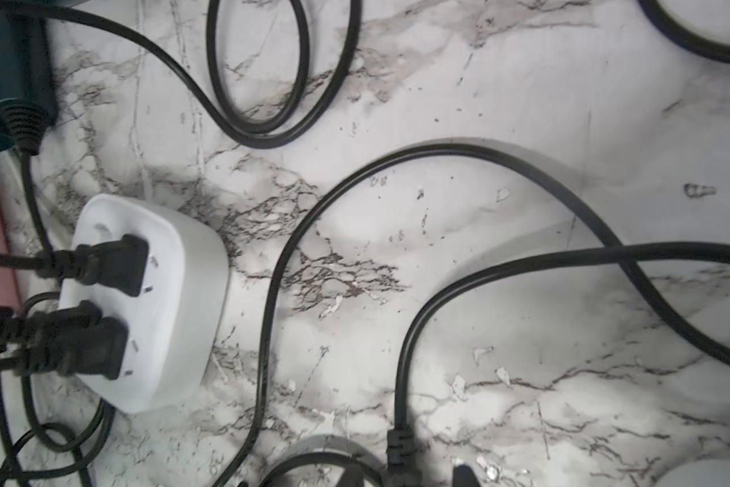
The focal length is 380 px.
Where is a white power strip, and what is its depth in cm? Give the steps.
Pixel: (170, 317)
Endpoints: (116, 406), (162, 207)
Apparent span = √((162 - 116)² + (406 - 207)²) = 204 px
Actual span ≈ 10.1 cm
Distance = focal length · actual span / apparent span = 380 · 10.1 / 204 = 18.8 cm
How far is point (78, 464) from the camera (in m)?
0.247
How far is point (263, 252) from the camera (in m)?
0.205
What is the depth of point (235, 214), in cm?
21.4
